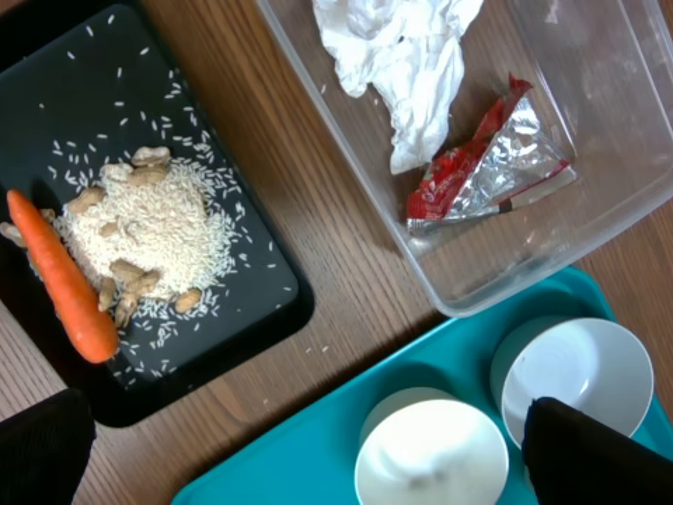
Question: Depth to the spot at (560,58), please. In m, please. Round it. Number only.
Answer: 0.34

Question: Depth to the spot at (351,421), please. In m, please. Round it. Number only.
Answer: 0.38

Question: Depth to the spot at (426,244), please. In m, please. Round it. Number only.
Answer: 0.36

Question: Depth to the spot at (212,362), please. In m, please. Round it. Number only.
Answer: 0.35

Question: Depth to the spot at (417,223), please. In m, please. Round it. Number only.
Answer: 0.33

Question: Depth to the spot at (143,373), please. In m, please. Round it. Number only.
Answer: 0.35

